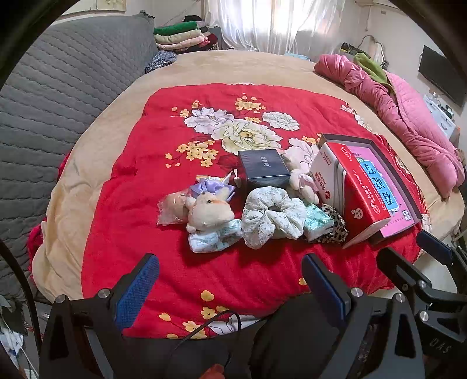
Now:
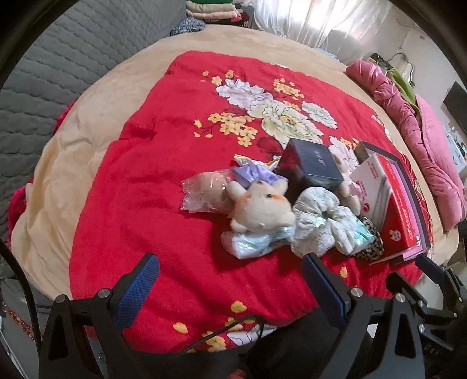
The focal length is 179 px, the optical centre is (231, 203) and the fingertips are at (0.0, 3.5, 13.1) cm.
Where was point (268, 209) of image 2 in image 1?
[208, 211]
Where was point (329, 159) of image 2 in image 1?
[276, 160]
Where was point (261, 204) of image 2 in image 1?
[203, 208]
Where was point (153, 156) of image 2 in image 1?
[136, 188]
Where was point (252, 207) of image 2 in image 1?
[196, 212]
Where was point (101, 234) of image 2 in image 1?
[103, 251]
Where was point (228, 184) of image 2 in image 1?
[186, 199]
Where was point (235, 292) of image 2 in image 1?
[205, 285]
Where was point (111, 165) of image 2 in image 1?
[106, 200]
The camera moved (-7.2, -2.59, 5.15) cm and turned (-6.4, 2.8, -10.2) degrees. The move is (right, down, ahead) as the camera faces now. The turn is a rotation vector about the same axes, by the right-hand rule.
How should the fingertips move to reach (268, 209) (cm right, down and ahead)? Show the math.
In image 1: (208, 211)
Lens distortion: small
Corrected for the turn = (208, 211) rotated by (6.4, -2.8, 10.2) degrees = (200, 186)
Parallax in x = 200 - 268 = -68 px
Pixels from centre = 200 - 231 = -31 px
Depth = (focal length × move right - pixels from centre × move ahead) / parallax = (179 × (-7.2) - (-31) × 5.15) / (-68) = (-1288.8 - (-159.65)) / (-68) = -1129.15 / (-68) = 16.6 cm
Right of the camera = (x - centre x) × depth / focal length = (268 - 231) × 16.6 / 179 = 3.4 cm
Down from the camera = (y - centre y) × depth / focal length = (209 - 203) × 16.6 / 179 = 0.6 cm
From the fingertips = (right, down, depth) - fingertips = (3.4, 0.6, 16.6) - (0.0, 3.5, 13.1) = (3.4, -2.9, 3.5) cm
Is that point where the fingertips would close? no
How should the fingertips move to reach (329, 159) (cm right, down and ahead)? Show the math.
In image 1: (276, 160)
Lens distortion: too large to triangulate
Depth ≈ 23.7 cm
Right of the camera ≈ 14.8 cm
Down from the camera ≈ -6.6 cm
From the fingertips = (right, down, depth) - fingertips = (14.8, -6.6, 23.7) - (0.0, 3.5, 13.1) = (14.8, -10.1, 10.6) cm
Is that point where the fingertips would close? no
